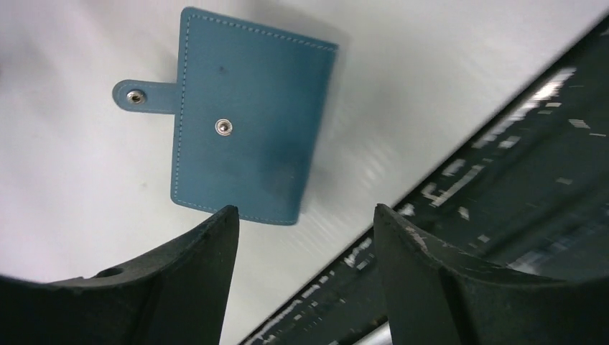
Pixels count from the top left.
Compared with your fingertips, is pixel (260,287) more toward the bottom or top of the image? Bottom
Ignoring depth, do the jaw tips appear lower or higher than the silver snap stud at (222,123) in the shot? Lower
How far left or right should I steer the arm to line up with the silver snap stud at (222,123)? Left 4.1 centimetres
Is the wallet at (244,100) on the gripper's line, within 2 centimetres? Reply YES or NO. NO
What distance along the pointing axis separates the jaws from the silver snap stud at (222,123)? 3.7 centimetres
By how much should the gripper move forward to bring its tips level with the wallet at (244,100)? 4.3 centimetres
